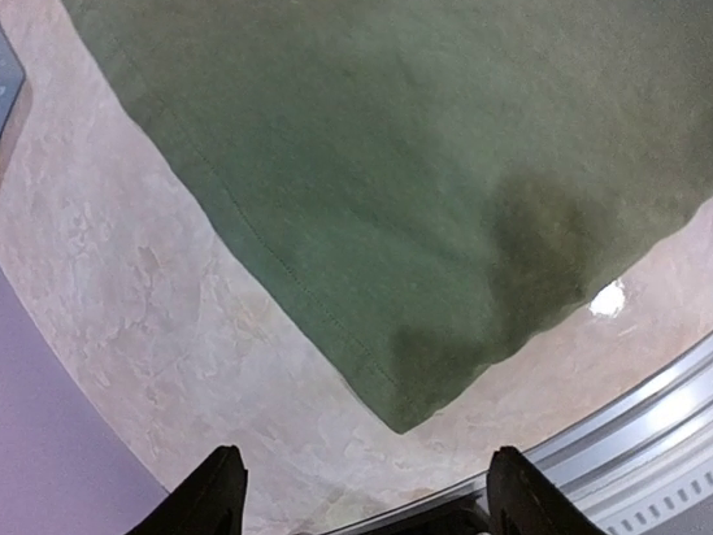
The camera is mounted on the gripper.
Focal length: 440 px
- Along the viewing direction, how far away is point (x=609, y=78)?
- approximately 0.168 m
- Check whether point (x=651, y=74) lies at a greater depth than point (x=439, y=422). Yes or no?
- no
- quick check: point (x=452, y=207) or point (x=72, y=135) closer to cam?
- point (x=452, y=207)
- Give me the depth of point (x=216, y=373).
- approximately 0.280 m
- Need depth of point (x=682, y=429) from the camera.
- approximately 0.206 m
